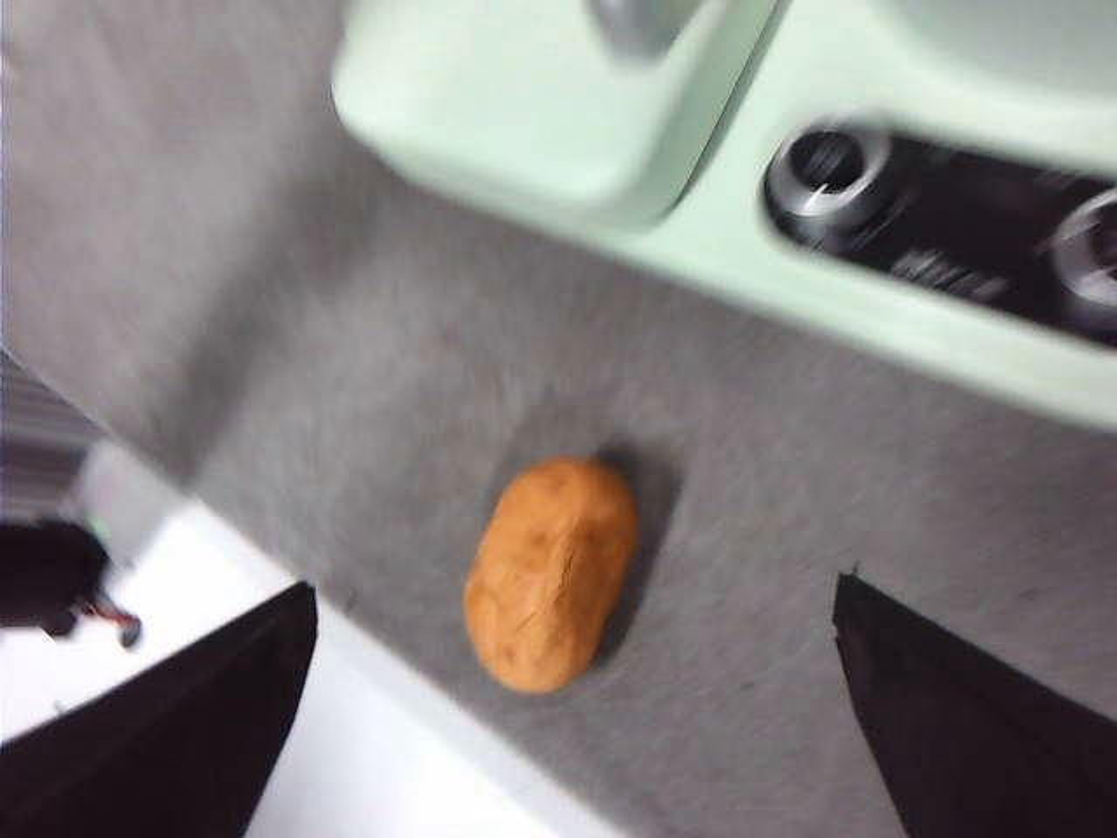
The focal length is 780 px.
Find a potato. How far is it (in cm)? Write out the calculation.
Pixel: (550, 570)
Edge pixels: (506, 687), (590, 457)
Size in pixels = √((590 - 506)² + (687 - 457)²) = 245 px
Real size ≈ 9.3 cm
Depth = focal length · real size / size in pixels = 780 · 9.3 / 245 = 29.6 cm
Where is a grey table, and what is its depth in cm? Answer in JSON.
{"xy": [351, 402], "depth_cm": 40.5}
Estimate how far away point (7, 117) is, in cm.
62.3
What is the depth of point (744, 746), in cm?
28.9
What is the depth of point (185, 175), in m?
0.504
